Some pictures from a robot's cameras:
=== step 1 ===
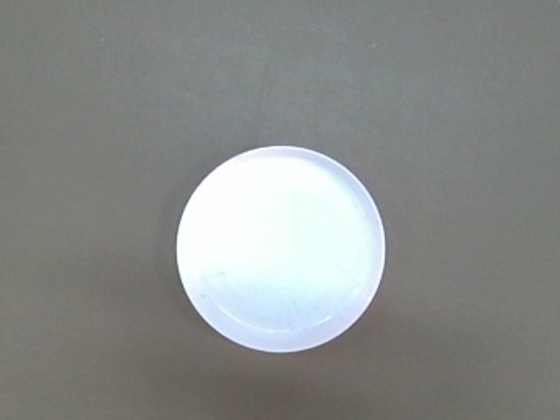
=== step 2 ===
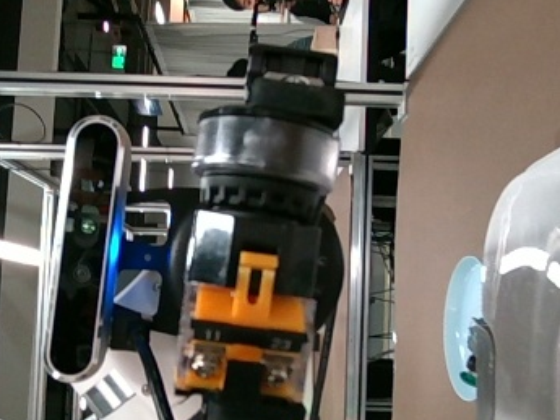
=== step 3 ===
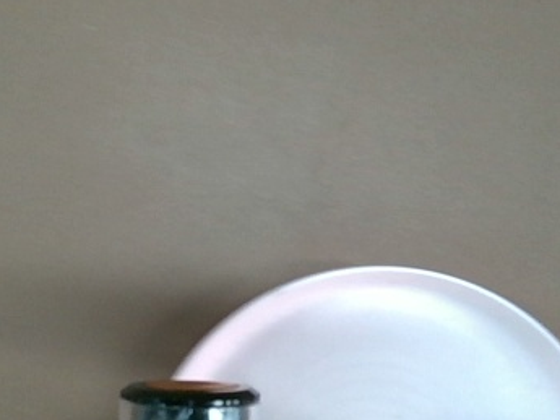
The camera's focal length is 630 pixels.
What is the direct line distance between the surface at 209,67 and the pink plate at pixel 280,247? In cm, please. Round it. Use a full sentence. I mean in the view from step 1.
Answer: Going straight from the surface at 209,67 to the pink plate at pixel 280,247 covers 17 cm.
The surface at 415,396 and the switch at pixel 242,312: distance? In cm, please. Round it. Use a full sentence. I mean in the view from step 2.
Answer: A string stretched from the surface at 415,396 to the switch at pixel 242,312 would measure 102 cm.
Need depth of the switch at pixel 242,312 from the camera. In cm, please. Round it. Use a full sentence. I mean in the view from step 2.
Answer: The photo places the switch at pixel 242,312 at a depth of 17 cm.
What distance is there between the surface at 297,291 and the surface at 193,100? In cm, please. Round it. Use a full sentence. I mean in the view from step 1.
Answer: The 3D distance between the surface at 297,291 and the surface at 193,100 comes to 20 cm.
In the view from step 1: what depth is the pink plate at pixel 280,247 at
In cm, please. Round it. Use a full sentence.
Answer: The z-distance from the camera to the pink plate at pixel 280,247 is 57 cm.
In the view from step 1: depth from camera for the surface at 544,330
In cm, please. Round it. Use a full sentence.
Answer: The surface at 544,330 appears at a camera distance of 58 cm.
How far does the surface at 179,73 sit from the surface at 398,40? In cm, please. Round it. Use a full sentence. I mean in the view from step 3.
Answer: In the real scene, the surface at 398,40 and the surface at 179,73 are separated by 9 cm, point to point.
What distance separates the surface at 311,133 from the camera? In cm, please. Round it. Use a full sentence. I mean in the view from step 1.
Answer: The z-distance from the camera to the surface at 311,133 is 57 cm.
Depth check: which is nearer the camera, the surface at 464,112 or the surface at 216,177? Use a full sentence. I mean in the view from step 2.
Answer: Checking the surface at 464,112 against the surface at 216,177, the one with less depth is the surface at 216,177.
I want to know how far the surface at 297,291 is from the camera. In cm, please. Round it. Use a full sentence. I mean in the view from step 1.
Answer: Seen from the camera, the surface at 297,291 lies at a depth of 58 cm.
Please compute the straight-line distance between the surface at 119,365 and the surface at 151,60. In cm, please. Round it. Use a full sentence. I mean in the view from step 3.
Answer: The Euclidean distance from the surface at 119,365 to the surface at 151,60 measures 13 cm.
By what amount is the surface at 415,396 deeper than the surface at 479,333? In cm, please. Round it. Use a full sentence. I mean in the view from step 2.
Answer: From the viewpoint, the surface at 415,396 is farther than the surface at 479,333 by approximately 73 cm.
